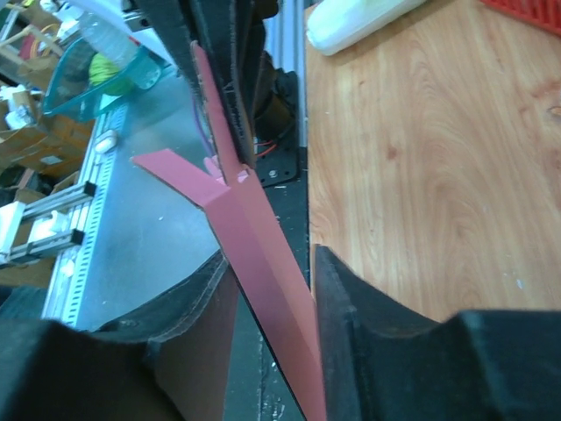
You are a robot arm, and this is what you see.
Tell me the distance between the surface at (450,198) and the surface at (234,358). Answer in a sentence.
The vector from the surface at (450,198) to the surface at (234,358) has a length of 0.313 m.

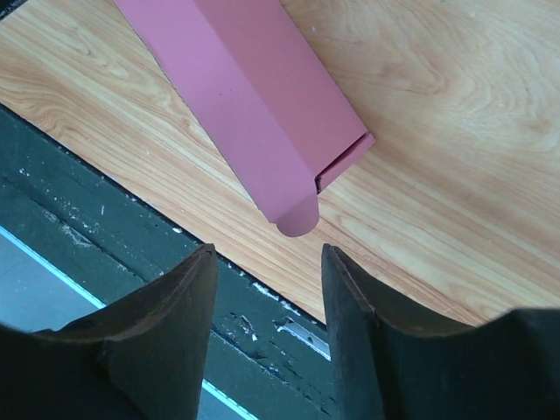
Tell me the distance between the surface at (94,45) and the surface at (144,343). Answer in a sentence.
The vector from the surface at (94,45) to the surface at (144,343) has a length of 0.251 m.

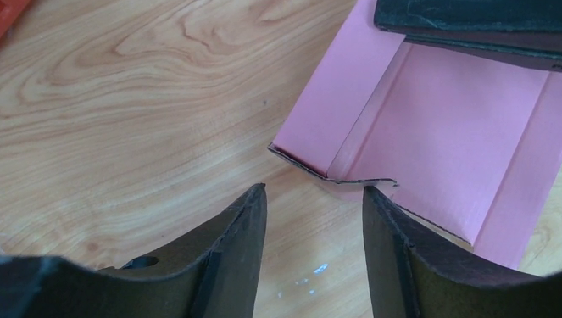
Tell me the distance between the surface at (359,293) and the surface at (542,263). Answer in a sentence.
The vector from the surface at (359,293) to the surface at (542,263) has a length of 0.113 m.

